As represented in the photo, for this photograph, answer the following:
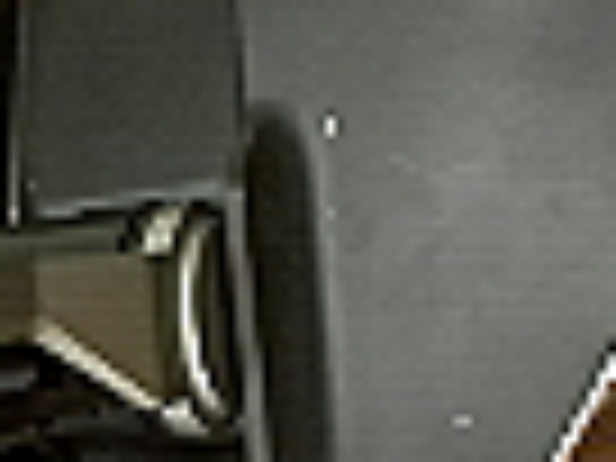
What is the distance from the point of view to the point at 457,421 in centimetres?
43.1

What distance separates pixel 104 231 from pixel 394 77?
17.6 cm

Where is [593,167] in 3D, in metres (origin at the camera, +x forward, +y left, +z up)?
(0.431, -0.132, 0.030)

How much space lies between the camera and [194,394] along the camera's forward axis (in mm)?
389

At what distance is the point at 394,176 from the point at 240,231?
0.287 ft

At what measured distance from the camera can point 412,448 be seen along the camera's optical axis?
0.43 metres

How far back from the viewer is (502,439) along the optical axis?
42.5cm

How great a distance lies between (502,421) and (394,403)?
0.166ft

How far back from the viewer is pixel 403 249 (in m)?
0.45

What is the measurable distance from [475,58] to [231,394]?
0.21 m

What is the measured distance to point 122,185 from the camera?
1.738ft

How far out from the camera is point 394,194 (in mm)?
451

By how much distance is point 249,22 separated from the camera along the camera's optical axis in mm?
483

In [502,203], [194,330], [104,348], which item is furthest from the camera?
[502,203]

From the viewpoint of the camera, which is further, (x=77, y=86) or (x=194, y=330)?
(x=77, y=86)

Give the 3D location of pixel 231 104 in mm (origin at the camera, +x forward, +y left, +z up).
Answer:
(513, 48, 79)

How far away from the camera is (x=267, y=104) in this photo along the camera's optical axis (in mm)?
473

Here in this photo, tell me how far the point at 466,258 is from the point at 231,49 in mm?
197

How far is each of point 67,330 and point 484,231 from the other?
0.721ft

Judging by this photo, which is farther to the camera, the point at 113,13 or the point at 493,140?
the point at 113,13

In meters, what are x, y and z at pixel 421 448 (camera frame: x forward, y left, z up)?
(0.434, -0.054, -0.109)

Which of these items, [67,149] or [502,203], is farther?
[67,149]

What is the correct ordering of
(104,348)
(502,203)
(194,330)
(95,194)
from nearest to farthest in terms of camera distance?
(104,348)
(194,330)
(502,203)
(95,194)
